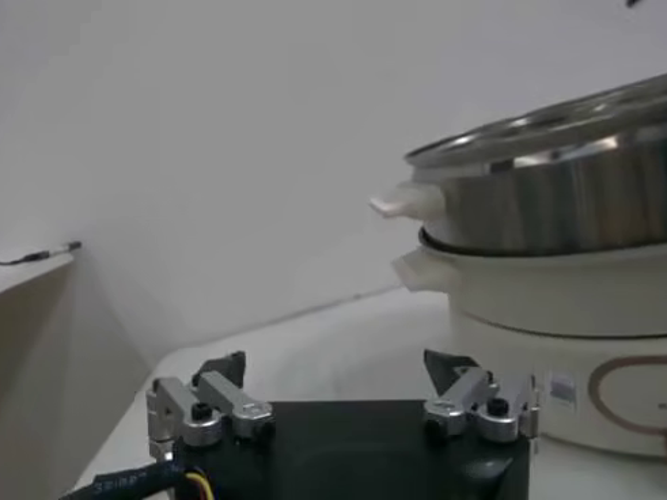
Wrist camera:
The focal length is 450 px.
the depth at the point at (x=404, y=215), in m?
Estimated at 0.335m.
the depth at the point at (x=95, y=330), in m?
Estimated at 0.740m.
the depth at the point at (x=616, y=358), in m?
Estimated at 0.270m.
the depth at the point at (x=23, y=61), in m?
Estimated at 0.643m.
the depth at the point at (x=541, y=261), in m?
Estimated at 0.271m.
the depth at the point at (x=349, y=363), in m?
Estimated at 0.536m.
